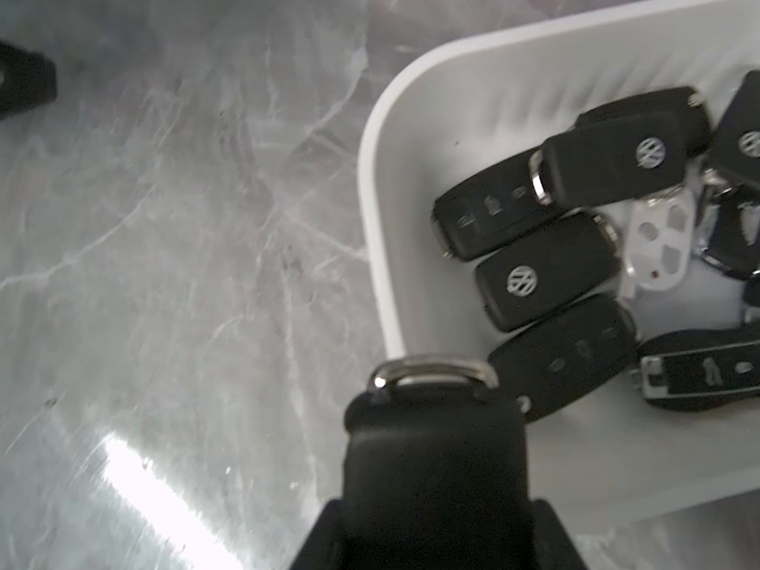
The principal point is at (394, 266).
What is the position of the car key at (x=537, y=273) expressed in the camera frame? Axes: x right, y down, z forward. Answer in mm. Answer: (52, 7, 211)
